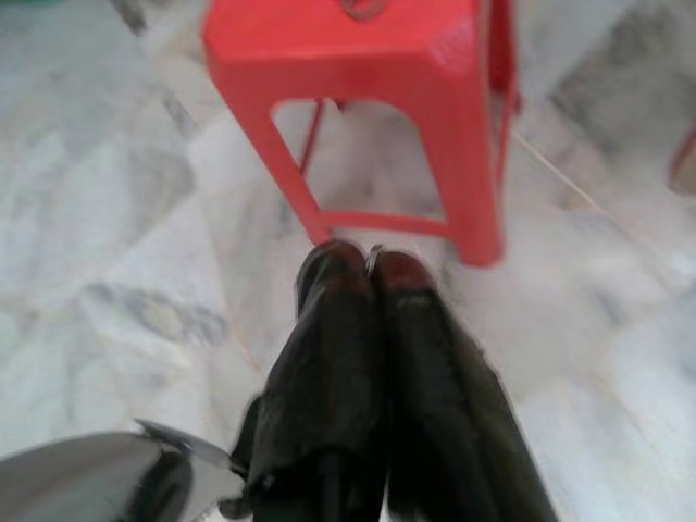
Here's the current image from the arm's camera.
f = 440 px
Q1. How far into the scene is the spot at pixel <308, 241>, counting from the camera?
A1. 0.803 meters

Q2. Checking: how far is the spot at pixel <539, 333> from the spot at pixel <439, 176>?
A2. 0.318 meters

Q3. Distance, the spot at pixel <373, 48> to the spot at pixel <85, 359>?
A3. 0.862 meters

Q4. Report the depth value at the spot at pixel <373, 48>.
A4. 0.342 meters

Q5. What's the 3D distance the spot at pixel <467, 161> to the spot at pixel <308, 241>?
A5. 0.414 meters

